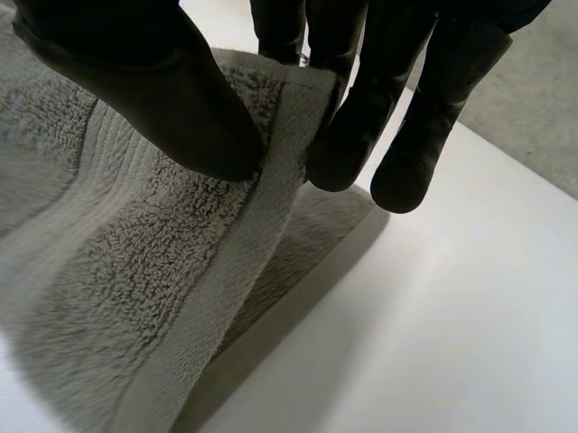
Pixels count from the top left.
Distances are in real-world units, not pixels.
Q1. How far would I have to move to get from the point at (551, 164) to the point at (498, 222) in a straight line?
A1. 22 cm

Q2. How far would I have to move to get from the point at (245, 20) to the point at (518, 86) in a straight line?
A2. 43 cm

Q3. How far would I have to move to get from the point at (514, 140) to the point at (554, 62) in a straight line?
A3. 11 cm

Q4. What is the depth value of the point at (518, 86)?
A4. 52 cm

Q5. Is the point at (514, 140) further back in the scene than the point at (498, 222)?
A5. Yep

